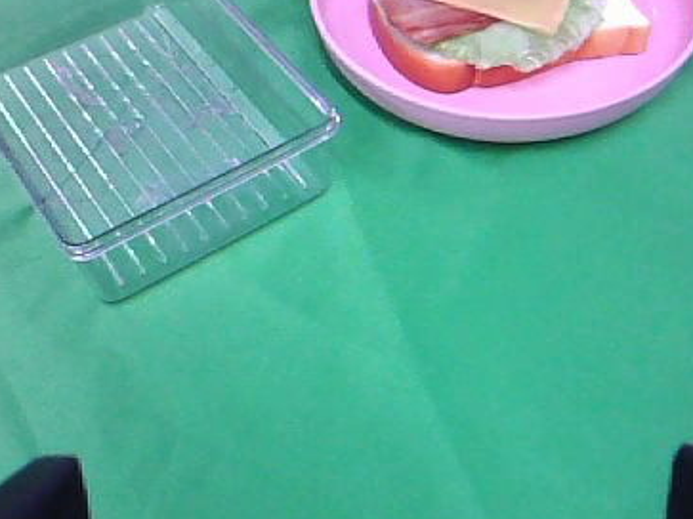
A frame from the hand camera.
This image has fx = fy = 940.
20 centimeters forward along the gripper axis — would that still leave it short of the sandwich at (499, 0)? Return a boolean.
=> true
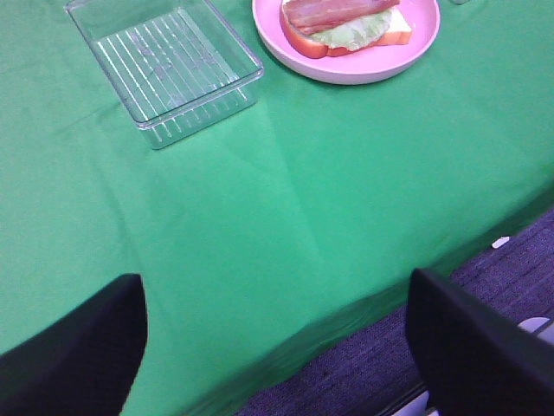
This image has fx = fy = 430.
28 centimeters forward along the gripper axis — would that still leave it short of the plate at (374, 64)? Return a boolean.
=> true
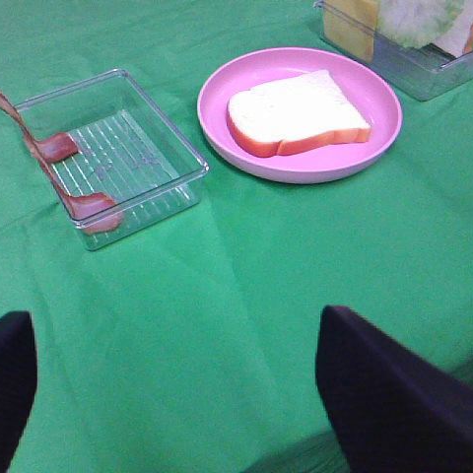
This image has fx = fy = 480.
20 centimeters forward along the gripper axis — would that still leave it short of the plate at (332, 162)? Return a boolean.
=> true
